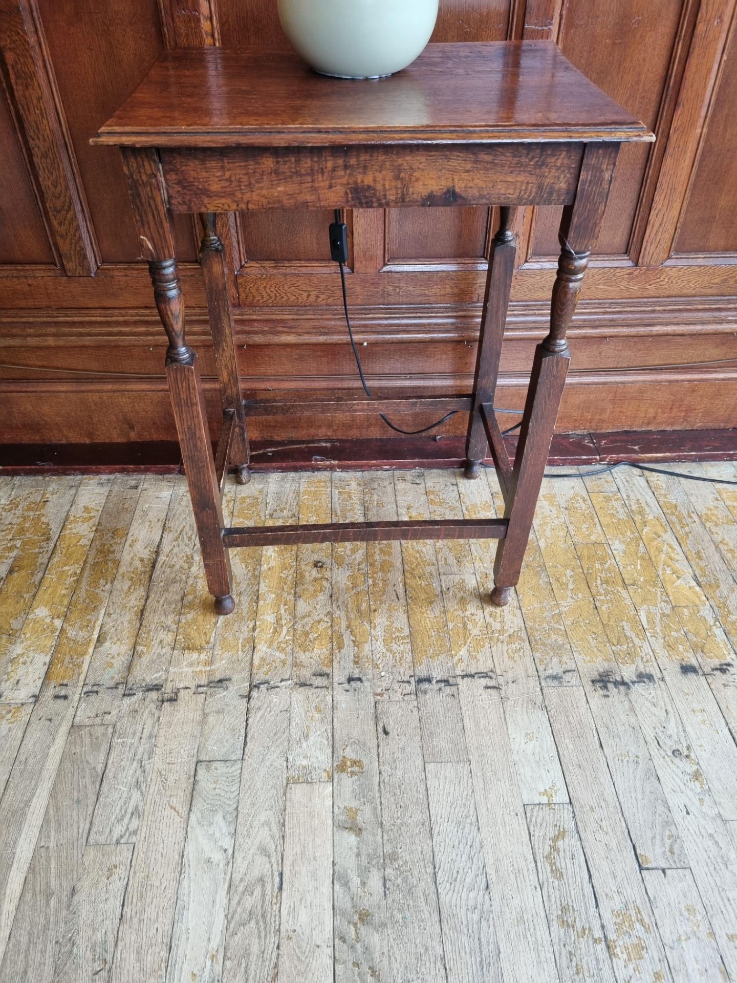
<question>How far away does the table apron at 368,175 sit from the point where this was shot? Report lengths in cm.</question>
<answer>About 117.3 centimetres</answer>
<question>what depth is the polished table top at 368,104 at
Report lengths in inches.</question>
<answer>About 47.3 inches</answer>
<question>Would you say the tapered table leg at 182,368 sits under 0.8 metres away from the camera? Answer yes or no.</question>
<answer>No</answer>
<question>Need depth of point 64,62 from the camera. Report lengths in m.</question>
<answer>About 1.520 metres</answer>
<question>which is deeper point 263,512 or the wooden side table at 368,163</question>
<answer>Point 263,512</answer>
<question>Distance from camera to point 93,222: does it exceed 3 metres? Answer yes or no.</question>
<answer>No</answer>
